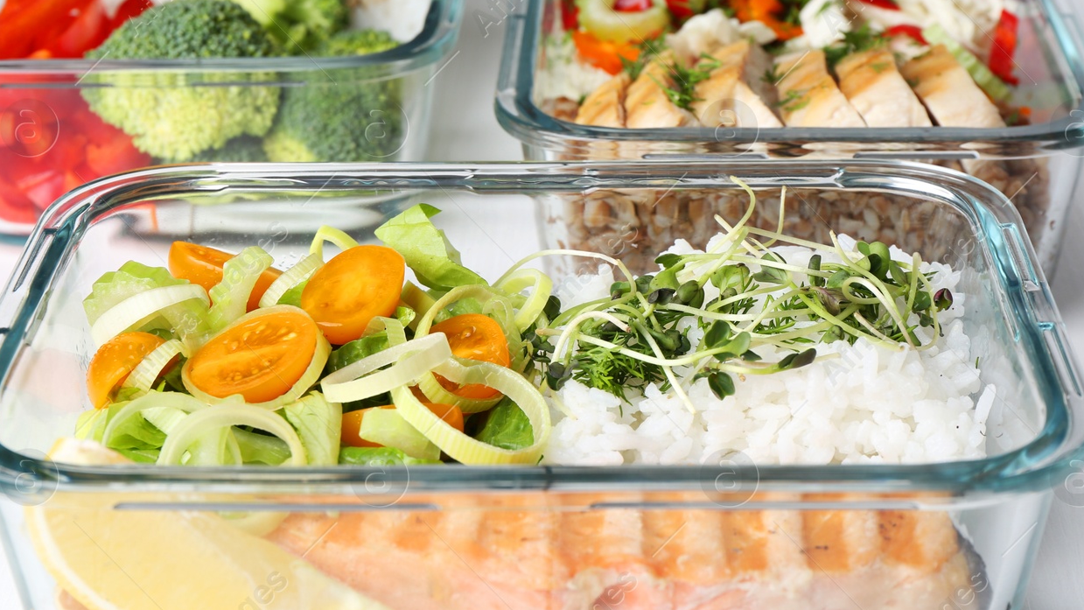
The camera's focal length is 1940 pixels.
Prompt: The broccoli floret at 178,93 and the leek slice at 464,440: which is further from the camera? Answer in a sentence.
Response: Looking at the broccoli floret at 178,93 and the leek slice at 464,440, the one further back is the broccoli floret.

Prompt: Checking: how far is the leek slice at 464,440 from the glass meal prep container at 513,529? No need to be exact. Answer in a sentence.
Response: Between the leek slice at 464,440 and the glass meal prep container at 513,529, the distance is 23 mm.

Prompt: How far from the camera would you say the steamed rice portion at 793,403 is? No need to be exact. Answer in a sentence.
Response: From the viewpoint of this photo, the steamed rice portion at 793,403 is 376 mm away.

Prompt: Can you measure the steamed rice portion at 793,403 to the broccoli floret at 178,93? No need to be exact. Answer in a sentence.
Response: The distance of the steamed rice portion at 793,403 from the broccoli floret at 178,93 is about 197 mm.

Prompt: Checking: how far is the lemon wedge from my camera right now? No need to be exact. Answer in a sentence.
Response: The lemon wedge has a depth from the camera of 349 mm.

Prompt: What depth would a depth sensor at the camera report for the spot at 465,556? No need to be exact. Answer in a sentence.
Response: The camera sees the spot at 465,556 at a depth of 348 mm.

